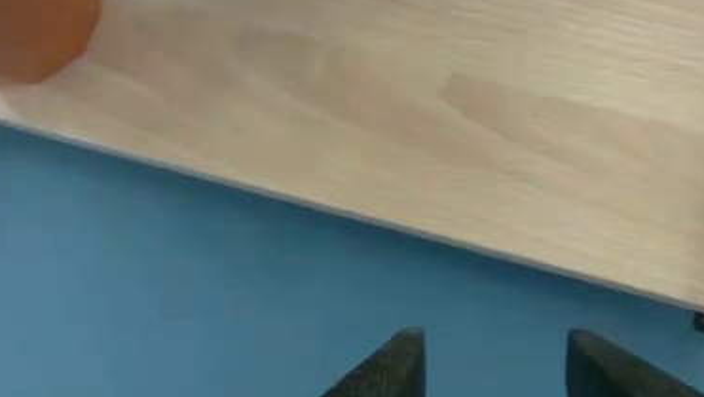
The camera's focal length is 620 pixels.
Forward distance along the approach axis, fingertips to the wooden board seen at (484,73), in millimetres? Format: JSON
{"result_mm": 180}
